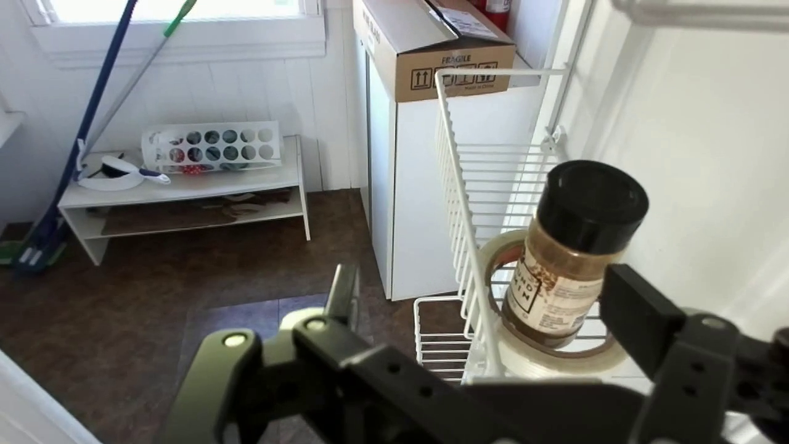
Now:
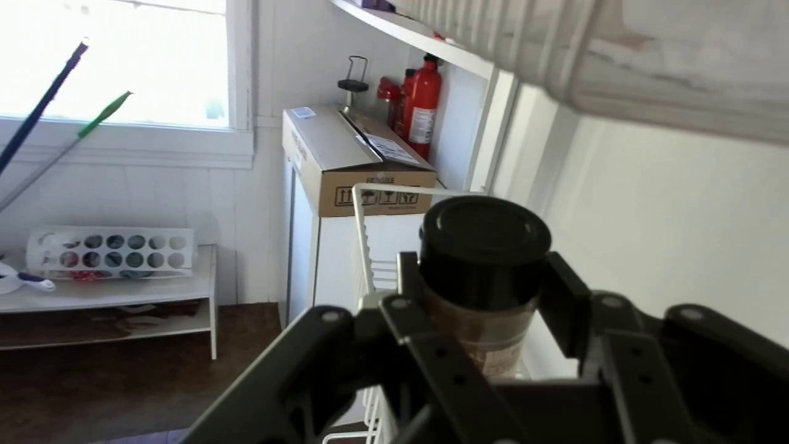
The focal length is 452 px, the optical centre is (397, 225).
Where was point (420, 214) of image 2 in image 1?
[498, 94]
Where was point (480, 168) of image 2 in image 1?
[563, 43]
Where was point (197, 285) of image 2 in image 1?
[287, 174]
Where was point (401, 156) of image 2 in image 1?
[478, 31]
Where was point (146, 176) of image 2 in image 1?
[229, 72]
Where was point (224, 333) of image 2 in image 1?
[314, 217]
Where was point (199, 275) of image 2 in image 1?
[287, 165]
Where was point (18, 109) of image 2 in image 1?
[109, 14]
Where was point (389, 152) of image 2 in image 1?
[465, 26]
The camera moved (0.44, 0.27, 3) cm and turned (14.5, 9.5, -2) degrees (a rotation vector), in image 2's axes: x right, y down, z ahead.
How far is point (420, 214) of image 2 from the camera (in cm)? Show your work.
In image 1: (498, 94)
Lens distortion: small
With the camera's turn undone = (498, 94) rotated by (-14.5, -9.5, 2) degrees = (421, 216)
Parallax in y = 216 - 214 = 2 px, too small to triangulate
Depth: about 107.8 cm
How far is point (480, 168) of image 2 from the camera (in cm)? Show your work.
In image 1: (563, 43)
Lens distortion: small
With the camera's turn undone = (563, 43) rotated by (-14.5, -9.5, 2) degrees = (478, 175)
Parallax in y = 175 - 168 = 7 px, too small to triangulate
Depth: about 40.6 cm
